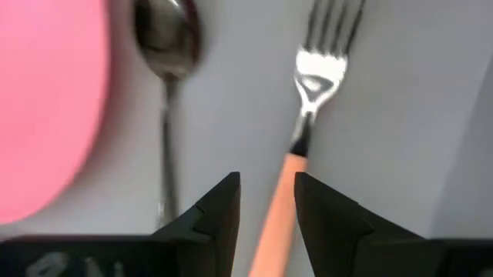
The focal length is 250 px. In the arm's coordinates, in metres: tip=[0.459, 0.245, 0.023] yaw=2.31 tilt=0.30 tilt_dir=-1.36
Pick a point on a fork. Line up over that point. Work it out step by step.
Fork: pixel (308, 115)
Where the gripper would land: (279, 163)
Gap right in the image: about 0.014 m
Gap up in the image: about 0.026 m
Image right, in the arm's axes = (cos(yaw), sin(yaw)) = (cos(2.31), sin(2.31)) = (-0.674, 0.739)
Image up, in the arm's axes = (-sin(yaw), cos(yaw)) = (-0.739, -0.674)
Move = gap right * image right + gap up * image up = 0.014 * (-0.674, 0.739) + 0.026 * (-0.739, -0.674) = (-0.029, -0.007) m
New position = tip + move = (0.459, 0.245) + (-0.029, -0.007) = (0.430, 0.238) m
Distance to move = sqrt((-0.029)^2 + (-0.007)^2) = 0.030 m
Lined up before moving (within 0.02 m)? 0.030 >= 0.02, so no
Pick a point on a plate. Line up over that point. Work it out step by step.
Plate: pixel (42, 100)
Where the gripper would land: (279, 163)
Gap right in the image: about -0.152 m
Gap up in the image: about 0.032 m
Image right, in the arm's axes = (cos(yaw), sin(yaw)) = (cos(2.31), sin(2.31)) = (-0.674, 0.739)
Image up, in the arm's axes = (-sin(yaw), cos(yaw)) = (-0.739, -0.674)
Move = gap right * image right + gap up * image up = -0.152 * (-0.674, 0.739) + 0.032 * (-0.739, -0.674) = (0.079, -0.134) m
New position = tip + move = (0.459, 0.245) + (0.079, -0.134) = (0.538, 0.111) m
Distance to move = sqrt(0.079^2 + (-0.134)^2) = 0.156 m
Lined up before moving (within 0.02 m)? 0.156 >= 0.02, so no
